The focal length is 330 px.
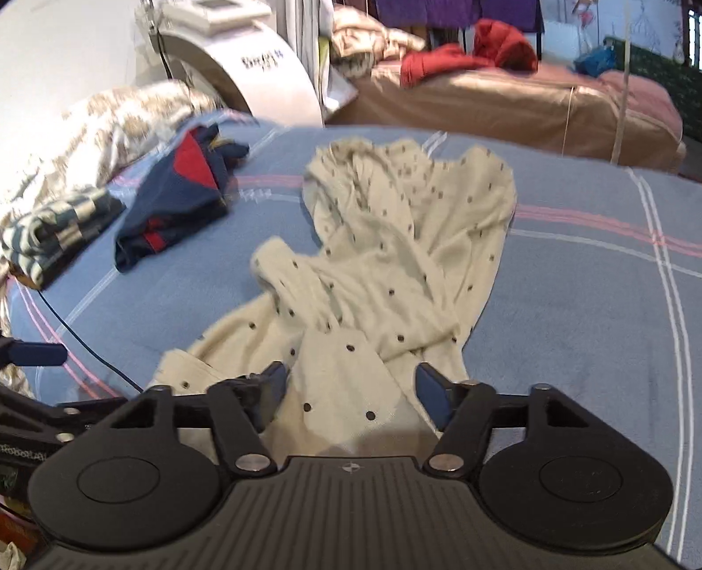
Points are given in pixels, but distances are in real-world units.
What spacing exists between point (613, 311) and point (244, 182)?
1.562 feet

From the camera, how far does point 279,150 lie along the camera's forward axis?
0.51 metres

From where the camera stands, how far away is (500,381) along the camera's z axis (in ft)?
0.63

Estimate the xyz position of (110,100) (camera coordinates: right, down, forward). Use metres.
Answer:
(-0.625, -0.482, 0.586)

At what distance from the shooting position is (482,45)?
0.94 meters

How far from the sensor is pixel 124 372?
24.3cm

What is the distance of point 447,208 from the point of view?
268mm

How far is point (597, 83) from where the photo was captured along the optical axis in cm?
76.2

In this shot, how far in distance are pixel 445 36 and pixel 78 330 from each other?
217.3 centimetres

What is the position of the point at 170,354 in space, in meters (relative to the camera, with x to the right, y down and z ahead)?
(-0.120, 0.046, 0.193)

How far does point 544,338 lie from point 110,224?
2.157 feet

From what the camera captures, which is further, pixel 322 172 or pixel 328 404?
pixel 322 172

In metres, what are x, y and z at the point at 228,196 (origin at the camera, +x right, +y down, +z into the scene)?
(-0.173, -0.125, 0.434)

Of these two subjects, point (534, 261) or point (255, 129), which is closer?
point (534, 261)

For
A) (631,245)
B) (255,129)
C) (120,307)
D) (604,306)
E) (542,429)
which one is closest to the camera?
(542,429)

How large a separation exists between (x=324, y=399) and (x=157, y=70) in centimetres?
127.6

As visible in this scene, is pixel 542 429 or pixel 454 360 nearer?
pixel 542 429

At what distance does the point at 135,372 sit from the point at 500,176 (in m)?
0.38

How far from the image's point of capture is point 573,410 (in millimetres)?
68

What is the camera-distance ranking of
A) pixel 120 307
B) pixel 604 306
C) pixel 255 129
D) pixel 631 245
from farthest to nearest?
pixel 255 129
pixel 120 307
pixel 631 245
pixel 604 306

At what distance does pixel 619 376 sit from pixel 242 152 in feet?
1.81

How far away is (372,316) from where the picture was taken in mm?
217

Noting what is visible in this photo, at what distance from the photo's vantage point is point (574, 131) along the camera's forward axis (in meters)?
0.77
